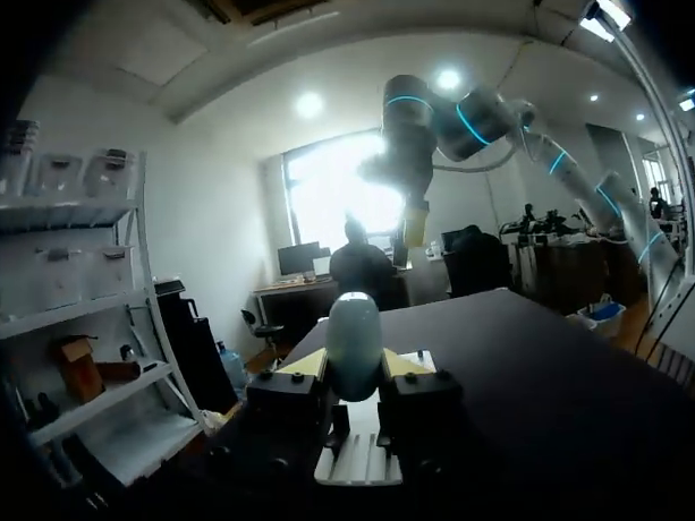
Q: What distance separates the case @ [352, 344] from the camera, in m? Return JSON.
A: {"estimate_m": 0.097}
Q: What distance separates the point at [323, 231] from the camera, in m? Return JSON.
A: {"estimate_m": 3.049}
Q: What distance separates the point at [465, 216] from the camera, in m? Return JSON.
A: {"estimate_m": 2.659}
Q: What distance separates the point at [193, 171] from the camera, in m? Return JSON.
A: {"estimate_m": 1.831}
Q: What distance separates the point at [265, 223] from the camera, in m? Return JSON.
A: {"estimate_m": 2.986}
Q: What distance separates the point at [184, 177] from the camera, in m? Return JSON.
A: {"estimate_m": 1.715}
